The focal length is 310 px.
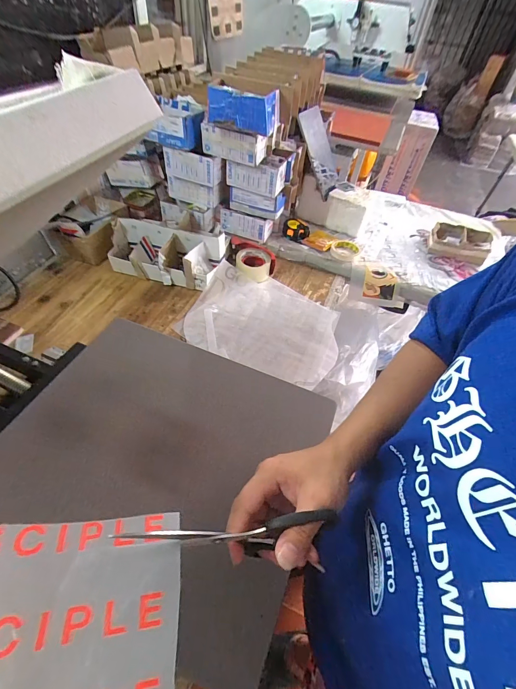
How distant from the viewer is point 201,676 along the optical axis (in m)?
0.323

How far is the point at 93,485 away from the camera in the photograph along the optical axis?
433mm

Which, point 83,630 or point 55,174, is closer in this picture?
point 83,630

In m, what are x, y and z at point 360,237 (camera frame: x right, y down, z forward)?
(0.357, -0.372, 1.088)

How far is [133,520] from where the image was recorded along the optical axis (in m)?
0.234

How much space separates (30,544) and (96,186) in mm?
1129

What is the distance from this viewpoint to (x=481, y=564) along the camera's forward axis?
183 millimetres

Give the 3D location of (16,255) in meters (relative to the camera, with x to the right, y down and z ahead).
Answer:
(-0.665, -0.244, 0.863)

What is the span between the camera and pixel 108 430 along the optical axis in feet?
1.582

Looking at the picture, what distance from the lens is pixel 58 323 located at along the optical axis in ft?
2.574

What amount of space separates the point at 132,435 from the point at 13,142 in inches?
15.30

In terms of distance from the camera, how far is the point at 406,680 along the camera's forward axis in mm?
220

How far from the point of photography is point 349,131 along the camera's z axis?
69.32 inches

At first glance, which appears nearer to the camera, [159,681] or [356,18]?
[159,681]

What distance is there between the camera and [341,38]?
1.453 meters

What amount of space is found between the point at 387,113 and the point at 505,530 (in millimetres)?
2132

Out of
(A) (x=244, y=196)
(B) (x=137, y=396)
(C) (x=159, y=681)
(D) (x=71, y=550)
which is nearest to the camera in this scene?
(C) (x=159, y=681)

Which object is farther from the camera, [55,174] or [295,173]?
[295,173]

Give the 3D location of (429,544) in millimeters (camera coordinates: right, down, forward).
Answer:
(122, 142, 222)

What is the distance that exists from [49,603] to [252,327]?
2.182ft

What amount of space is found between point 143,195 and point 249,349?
26.97 inches

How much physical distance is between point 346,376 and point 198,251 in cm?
61.1

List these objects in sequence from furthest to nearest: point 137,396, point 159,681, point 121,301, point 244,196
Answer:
point 244,196 → point 121,301 → point 137,396 → point 159,681
